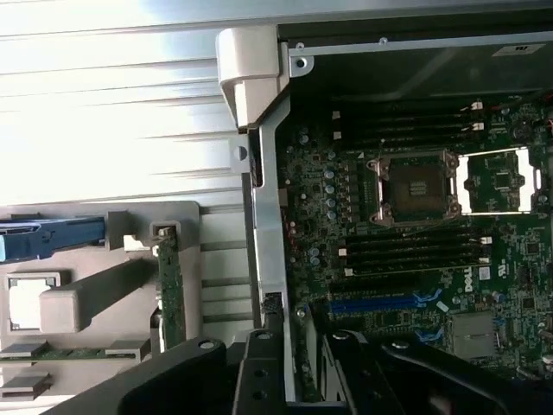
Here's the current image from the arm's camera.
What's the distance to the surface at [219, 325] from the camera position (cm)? About 37.3 centimetres.
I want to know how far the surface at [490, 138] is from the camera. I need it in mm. About 353 millimetres.
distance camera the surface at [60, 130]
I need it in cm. About 36.7 centimetres.
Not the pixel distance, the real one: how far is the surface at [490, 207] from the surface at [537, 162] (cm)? About 7.0 centimetres.
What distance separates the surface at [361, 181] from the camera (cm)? About 35.1 centimetres.
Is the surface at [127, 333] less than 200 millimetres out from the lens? No.
